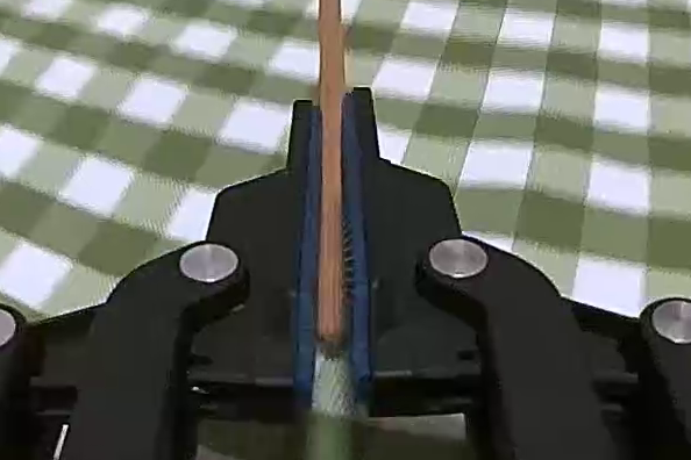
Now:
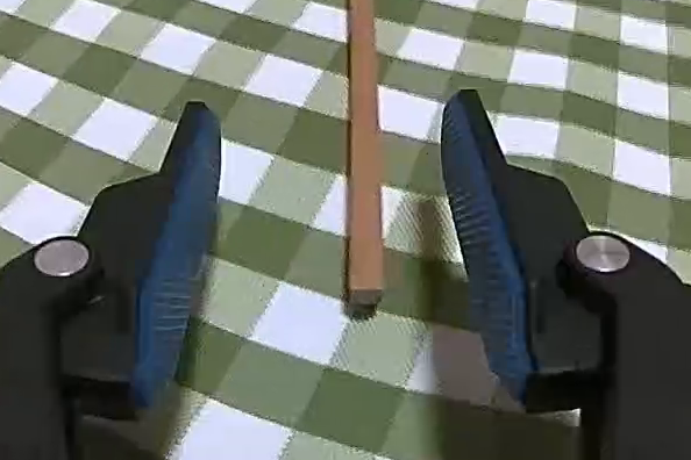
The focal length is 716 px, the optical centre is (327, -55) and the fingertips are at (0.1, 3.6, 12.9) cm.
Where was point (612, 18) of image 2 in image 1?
[591, 28]
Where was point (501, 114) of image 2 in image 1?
[475, 141]
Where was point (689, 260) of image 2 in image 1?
[666, 280]
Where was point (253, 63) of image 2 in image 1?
[227, 108]
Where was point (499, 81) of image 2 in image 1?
[474, 107]
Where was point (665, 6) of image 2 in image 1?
[647, 9]
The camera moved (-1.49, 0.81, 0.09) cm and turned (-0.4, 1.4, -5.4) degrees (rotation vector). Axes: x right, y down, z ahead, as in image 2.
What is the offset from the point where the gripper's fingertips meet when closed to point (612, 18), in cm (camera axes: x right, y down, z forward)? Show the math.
Same point in image 1: (591, 28)
Lens distortion: too large to triangulate
Estimated depth ≈ 19.7 cm
Right of the camera ≈ 8.4 cm
Down from the camera ≈ 2.1 cm
From the fingertips = (right, down, depth) − fingertips = (8.4, 2.1, 19.7) − (0.1, 3.6, 12.9) = (8.3, -1.5, 6.8) cm
Is that point where the fingertips would close? no
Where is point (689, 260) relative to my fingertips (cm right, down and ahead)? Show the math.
Same point in image 1: (666, 280)
Lens distortion: too large to triangulate
Estimated depth ≈ 12.3 cm
Right of the camera ≈ 7.5 cm
Down from the camera ≈ 6.5 cm
From the fingertips = (right, down, depth) − fingertips = (7.5, 6.5, 12.3) − (0.1, 3.6, 12.9) = (7.4, 2.9, -0.6) cm
Is that point where the fingertips would close? no
